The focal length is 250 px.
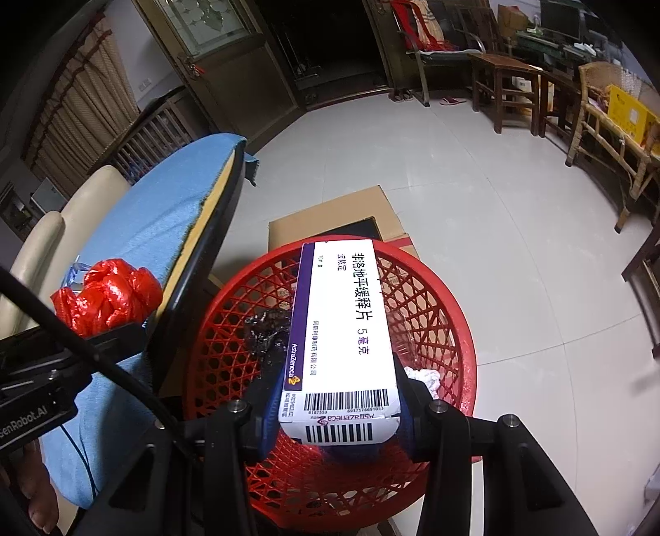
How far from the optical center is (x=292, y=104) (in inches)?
73.11

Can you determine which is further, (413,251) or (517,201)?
(517,201)

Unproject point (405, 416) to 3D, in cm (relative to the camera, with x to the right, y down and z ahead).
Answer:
(2.5, 4.4, 7.9)

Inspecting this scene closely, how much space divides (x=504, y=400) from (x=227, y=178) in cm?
79.2

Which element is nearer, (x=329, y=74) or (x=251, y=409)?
(x=251, y=409)

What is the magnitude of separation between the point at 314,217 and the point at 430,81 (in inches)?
89.30

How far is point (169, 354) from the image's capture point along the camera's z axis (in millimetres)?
177

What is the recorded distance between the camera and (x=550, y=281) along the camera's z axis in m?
0.636

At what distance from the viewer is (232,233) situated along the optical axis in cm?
129.7

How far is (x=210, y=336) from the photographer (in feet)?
0.746

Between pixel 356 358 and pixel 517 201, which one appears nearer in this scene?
pixel 356 358

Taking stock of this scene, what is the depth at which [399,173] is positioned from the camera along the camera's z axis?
1.126 meters

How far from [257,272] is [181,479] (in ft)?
0.676

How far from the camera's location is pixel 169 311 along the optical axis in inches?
7.18

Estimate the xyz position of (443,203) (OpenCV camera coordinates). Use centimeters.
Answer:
(45.6, -36.2, 94.8)

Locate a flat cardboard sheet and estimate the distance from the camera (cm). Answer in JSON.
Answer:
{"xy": [330, 217], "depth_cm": 42.3}

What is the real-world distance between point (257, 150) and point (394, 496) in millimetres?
2210

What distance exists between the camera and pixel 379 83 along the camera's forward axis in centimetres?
200.1
